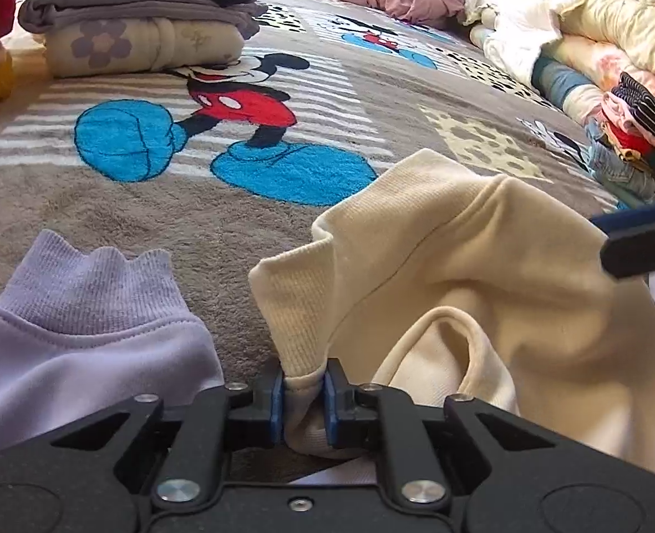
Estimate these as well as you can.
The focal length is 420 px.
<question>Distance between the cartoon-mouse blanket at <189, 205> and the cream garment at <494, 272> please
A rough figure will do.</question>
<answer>Somewhere around 6 inches.</answer>
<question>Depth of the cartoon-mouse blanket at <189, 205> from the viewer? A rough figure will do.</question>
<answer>Somewhere near 8 inches.</answer>
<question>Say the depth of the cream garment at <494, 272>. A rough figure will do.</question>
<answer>About 7 inches.</answer>
